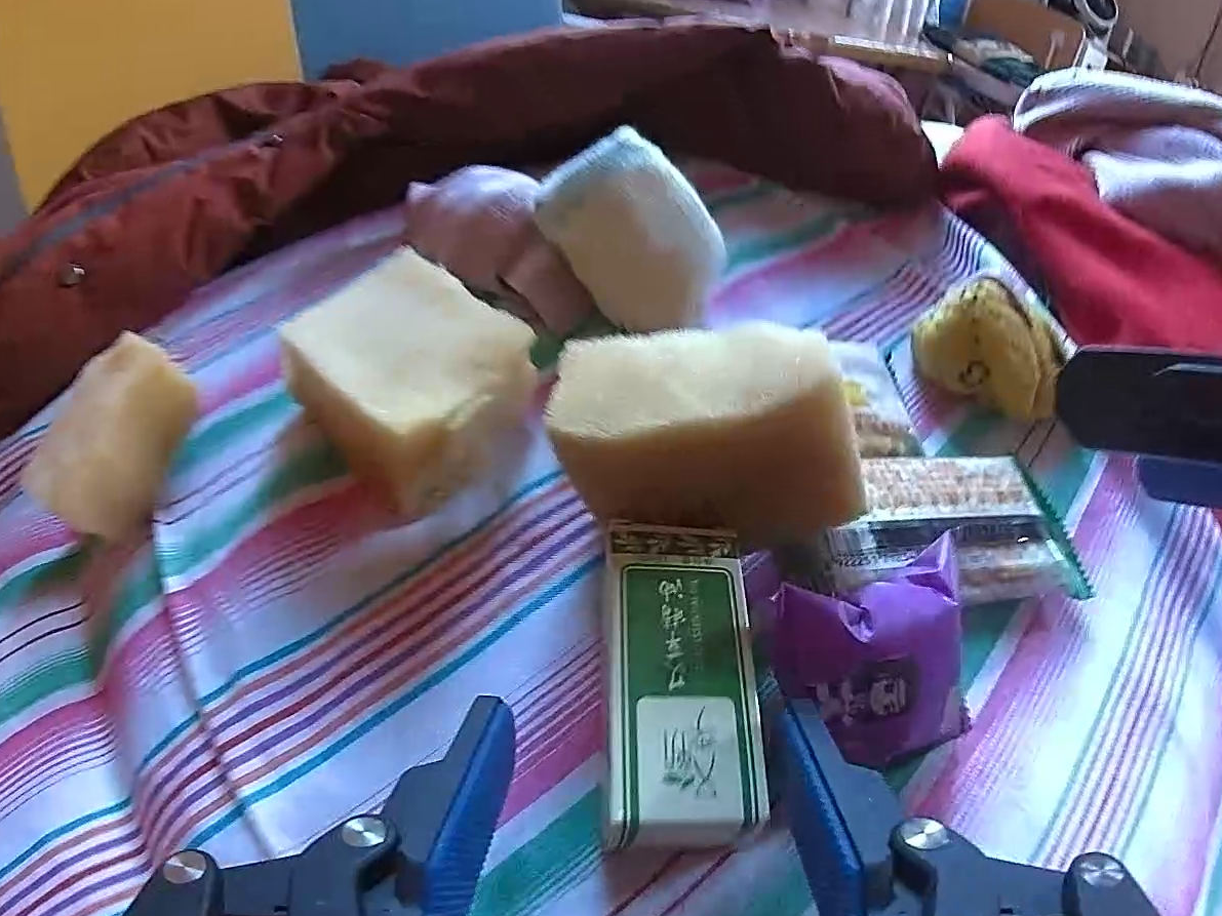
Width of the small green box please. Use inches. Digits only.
1.2
